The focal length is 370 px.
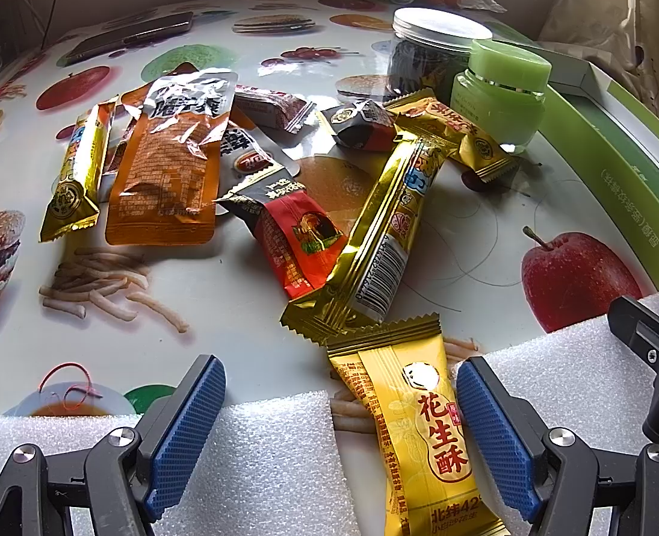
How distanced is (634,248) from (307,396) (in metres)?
0.202

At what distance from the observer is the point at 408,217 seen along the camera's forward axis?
0.140 meters

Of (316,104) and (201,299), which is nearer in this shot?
(201,299)

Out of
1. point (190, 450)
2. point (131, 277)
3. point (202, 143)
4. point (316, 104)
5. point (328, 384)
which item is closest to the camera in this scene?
point (190, 450)

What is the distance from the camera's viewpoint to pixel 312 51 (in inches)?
11.46

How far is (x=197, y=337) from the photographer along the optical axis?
0.425 feet

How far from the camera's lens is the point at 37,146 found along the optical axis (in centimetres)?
20.3

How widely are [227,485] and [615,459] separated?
0.106 meters

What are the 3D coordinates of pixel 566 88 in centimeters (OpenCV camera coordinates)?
(24.4, -18.5, 29.3)

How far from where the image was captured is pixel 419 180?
15.0 centimetres

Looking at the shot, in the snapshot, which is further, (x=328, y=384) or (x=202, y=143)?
(x=202, y=143)

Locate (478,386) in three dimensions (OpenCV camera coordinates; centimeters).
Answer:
(4.2, 3.4, 9.6)

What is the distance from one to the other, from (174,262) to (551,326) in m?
0.164

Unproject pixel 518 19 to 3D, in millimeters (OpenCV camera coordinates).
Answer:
(407, -539, 594)

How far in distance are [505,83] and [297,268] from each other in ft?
0.494

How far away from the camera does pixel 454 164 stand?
0.196 m

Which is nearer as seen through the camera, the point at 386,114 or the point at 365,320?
the point at 365,320

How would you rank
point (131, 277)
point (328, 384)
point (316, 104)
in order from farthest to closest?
point (316, 104)
point (131, 277)
point (328, 384)

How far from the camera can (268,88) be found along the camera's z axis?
243 mm

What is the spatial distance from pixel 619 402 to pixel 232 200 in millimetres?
183

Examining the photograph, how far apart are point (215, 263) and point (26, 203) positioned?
143 millimetres

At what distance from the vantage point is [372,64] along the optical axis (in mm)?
278

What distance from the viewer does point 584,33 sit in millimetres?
541
